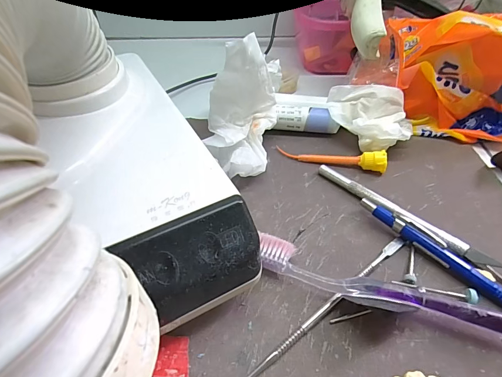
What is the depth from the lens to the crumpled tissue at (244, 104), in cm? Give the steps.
Edges: (252, 32), (232, 177)
Physical span parallel to the image plane ≈ 10.9 cm
Apparent span = √((252 - 232)² + (177 - 32)²) = 146 px
Focal length ≈ 340 px
Depth = focal length · physical span / apparent span = 340 · 10.9 / 146 = 25.4 cm
